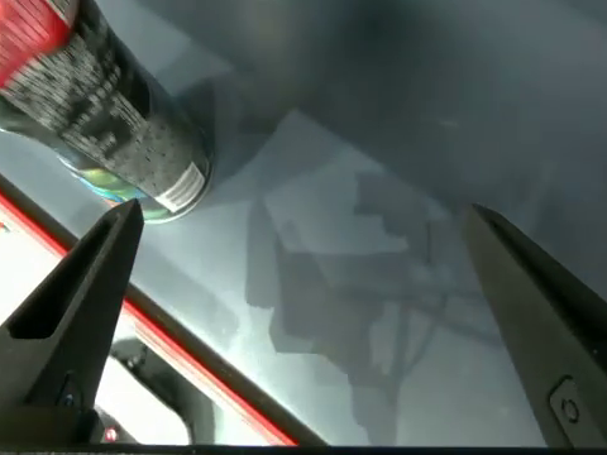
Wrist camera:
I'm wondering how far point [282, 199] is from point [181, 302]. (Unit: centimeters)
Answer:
8.7 centimeters
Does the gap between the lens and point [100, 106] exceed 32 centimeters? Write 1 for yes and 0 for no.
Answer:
0
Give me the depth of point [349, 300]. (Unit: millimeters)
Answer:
243 millimeters
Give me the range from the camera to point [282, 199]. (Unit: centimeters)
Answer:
25.7 centimeters
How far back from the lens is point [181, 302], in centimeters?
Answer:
24.0 centimeters
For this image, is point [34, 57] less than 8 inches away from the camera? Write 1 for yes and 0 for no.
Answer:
1
